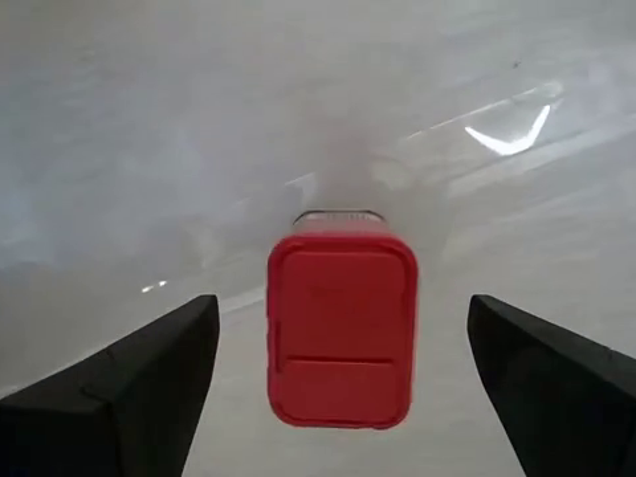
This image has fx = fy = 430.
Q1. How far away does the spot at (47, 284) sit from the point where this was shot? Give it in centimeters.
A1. Around 22.7 centimeters

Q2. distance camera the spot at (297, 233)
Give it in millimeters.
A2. Around 130 millimeters

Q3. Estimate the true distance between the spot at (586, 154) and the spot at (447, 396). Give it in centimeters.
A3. Around 13.7 centimeters

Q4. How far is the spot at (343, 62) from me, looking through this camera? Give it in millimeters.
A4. Around 200 millimeters

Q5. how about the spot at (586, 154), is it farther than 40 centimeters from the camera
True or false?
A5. False

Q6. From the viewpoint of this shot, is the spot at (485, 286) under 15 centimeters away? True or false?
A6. False

